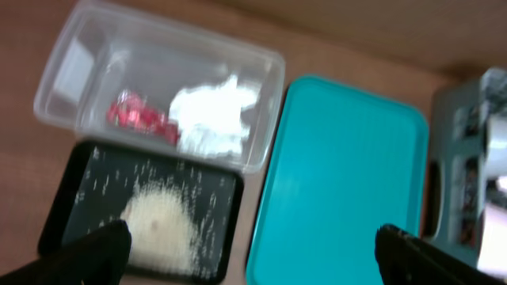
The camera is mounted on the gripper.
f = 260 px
Q: How far to the left or right of where the gripper is pointing is the black tray located at (103,162)? Give it in cm.
A: 25 centimetres left
Q: How far am I from the teal tray located at (345,177), measured at the fingertips? Give it in cm.
A: 44 centimetres
